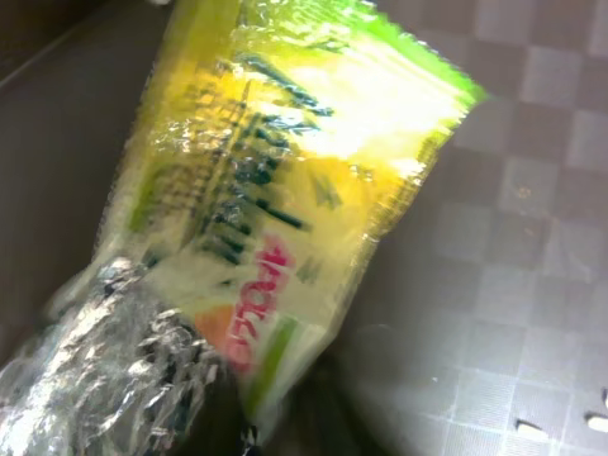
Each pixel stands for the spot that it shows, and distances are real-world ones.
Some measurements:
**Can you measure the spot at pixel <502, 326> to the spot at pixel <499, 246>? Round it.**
0.02 m

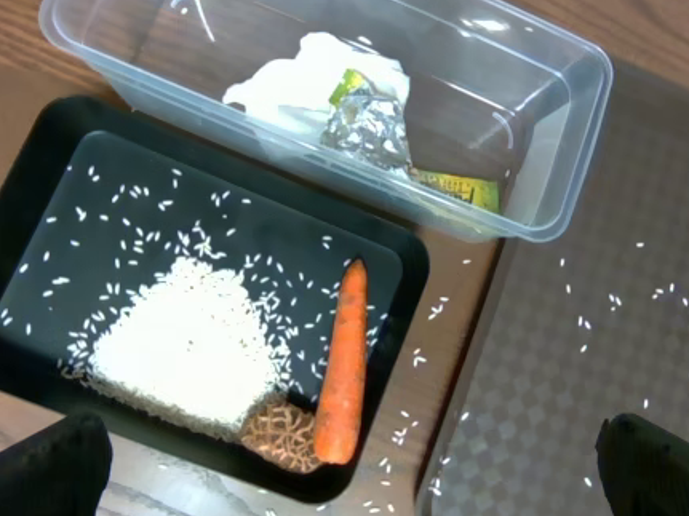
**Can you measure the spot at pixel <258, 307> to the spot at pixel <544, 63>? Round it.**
0.26 m

